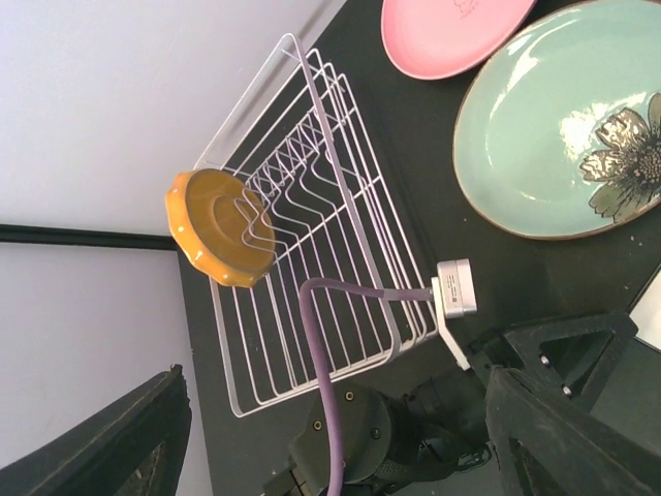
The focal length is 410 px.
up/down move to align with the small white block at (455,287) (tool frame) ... 82 mm down
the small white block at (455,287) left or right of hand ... right
